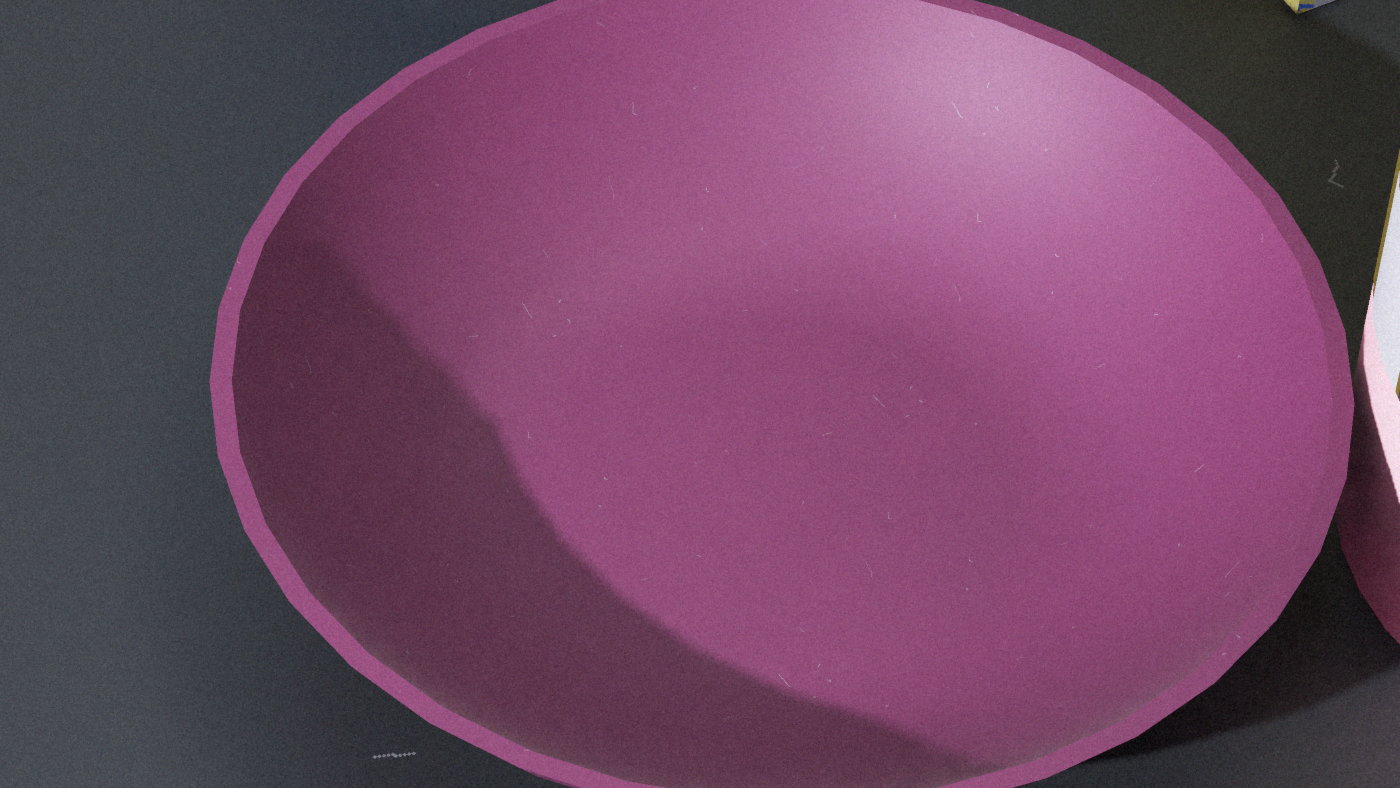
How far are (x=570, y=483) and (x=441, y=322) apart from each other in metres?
0.032

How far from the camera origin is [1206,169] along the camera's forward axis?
0.587m

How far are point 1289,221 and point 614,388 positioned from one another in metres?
0.100

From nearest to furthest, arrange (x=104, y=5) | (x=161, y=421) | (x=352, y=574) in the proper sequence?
1. (x=352, y=574)
2. (x=161, y=421)
3. (x=104, y=5)

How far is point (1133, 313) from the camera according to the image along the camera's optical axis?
0.591 metres

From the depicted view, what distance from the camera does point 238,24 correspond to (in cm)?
64.8

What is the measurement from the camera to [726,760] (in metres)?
0.542

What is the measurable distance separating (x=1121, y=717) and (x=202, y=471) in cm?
14.4

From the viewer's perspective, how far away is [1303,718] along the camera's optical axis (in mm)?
559

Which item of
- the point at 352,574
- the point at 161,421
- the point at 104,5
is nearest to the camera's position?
the point at 352,574

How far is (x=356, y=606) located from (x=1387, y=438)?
14.1 centimetres

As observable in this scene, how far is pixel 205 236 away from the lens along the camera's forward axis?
0.617 m

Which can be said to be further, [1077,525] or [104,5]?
[104,5]

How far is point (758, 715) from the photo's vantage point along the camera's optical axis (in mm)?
553

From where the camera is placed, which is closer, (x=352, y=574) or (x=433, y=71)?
(x=352, y=574)

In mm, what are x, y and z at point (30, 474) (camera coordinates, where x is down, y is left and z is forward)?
(12, 96, 584)

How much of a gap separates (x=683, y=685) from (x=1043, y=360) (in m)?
0.079

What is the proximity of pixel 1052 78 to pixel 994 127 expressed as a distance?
0.038 ft

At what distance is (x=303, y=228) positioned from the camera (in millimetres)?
577

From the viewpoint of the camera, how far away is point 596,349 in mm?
597

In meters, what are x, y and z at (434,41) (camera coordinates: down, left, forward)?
(-0.056, 0.042, 0.646)

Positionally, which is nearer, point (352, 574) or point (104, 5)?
point (352, 574)

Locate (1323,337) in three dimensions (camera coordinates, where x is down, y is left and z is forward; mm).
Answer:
(-8, -86, 562)
